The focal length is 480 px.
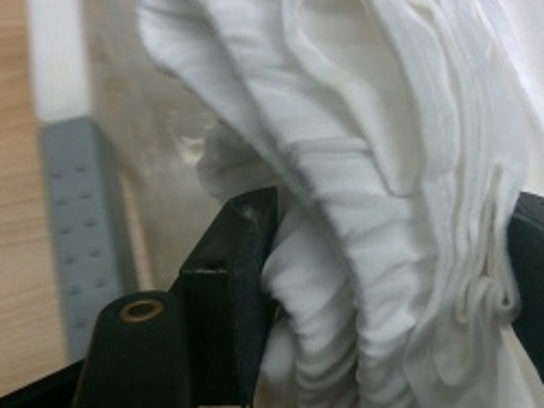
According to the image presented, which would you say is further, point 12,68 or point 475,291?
point 12,68

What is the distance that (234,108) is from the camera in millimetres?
95

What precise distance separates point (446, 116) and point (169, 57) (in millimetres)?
56

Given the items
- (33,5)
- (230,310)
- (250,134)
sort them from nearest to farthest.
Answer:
1. (230,310)
2. (250,134)
3. (33,5)

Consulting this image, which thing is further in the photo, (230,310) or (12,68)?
(12,68)

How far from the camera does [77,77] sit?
0.354 ft

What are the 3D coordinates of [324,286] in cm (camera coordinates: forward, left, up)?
(8.7, -1.0, -1.5)

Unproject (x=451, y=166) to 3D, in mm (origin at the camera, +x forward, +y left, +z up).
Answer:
(85, -34, 7)

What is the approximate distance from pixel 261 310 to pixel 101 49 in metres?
0.071

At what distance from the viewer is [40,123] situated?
104 mm

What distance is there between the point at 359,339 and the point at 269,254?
23mm

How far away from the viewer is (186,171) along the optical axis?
0.185 metres

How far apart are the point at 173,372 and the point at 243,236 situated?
0.030m

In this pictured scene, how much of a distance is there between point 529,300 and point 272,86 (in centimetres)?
6.2

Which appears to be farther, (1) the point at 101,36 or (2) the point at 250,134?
(1) the point at 101,36

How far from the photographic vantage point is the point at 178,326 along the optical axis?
67 mm

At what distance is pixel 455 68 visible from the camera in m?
0.088

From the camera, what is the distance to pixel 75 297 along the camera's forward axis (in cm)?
9.0

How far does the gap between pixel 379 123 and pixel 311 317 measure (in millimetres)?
38

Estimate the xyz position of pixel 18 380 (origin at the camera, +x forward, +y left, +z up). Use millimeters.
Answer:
(161, 79, -56)

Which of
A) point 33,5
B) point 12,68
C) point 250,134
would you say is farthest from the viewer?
point 12,68

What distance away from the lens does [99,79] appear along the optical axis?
4.58 inches

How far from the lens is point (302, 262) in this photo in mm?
89
